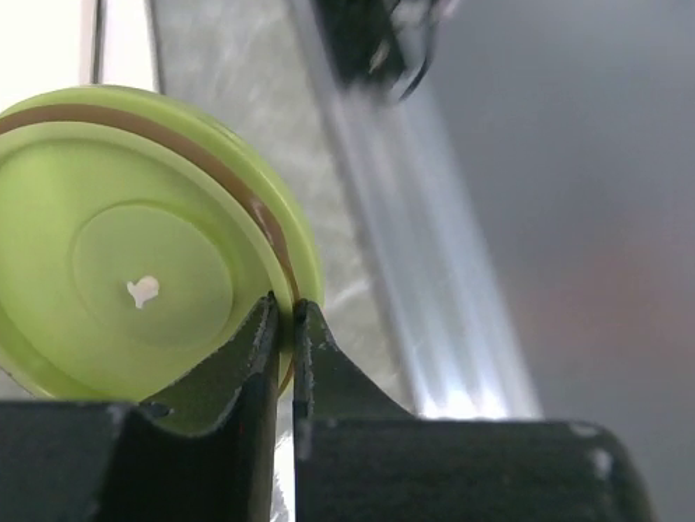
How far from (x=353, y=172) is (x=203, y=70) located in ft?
0.444

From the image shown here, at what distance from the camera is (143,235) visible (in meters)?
0.142

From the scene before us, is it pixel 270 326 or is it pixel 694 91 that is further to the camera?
pixel 694 91

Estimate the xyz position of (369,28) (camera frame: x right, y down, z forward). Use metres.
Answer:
(0.018, -0.193, 0.451)

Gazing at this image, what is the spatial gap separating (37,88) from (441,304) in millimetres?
314

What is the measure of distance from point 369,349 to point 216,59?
243mm

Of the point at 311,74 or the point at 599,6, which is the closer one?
the point at 311,74

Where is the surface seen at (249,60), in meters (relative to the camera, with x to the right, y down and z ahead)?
(-0.076, -0.154, 0.414)

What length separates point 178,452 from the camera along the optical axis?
43 mm

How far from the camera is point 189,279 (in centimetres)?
14.7

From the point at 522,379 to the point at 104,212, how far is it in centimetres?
35.2

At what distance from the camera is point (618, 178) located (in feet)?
1.689

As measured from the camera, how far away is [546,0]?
0.553 metres

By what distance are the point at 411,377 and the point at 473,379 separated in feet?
0.158

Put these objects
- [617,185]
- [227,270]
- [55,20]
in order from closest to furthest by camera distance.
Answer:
[227,270], [55,20], [617,185]

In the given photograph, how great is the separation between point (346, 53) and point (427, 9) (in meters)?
0.100

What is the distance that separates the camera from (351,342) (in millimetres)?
380

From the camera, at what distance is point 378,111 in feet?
1.449

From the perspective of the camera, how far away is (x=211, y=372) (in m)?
0.093

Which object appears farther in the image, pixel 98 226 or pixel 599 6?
pixel 599 6

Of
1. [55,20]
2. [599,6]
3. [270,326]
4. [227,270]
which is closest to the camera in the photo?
[270,326]

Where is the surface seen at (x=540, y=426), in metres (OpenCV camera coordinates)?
(0.012, 0.010, 0.035)

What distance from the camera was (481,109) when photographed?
18.86 inches
